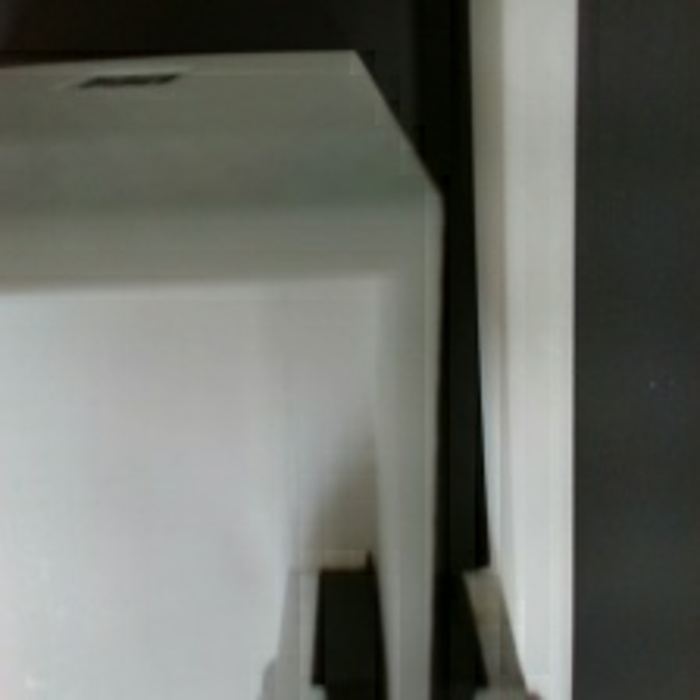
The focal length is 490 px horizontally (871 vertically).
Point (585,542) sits 20.1 cm from the camera.
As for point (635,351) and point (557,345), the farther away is point (635,351).
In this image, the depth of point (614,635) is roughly 21.2 cm.
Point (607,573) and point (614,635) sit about 1.9 cm from each other.
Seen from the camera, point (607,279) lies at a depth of 17.9 cm.
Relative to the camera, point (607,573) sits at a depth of 20.5 cm.
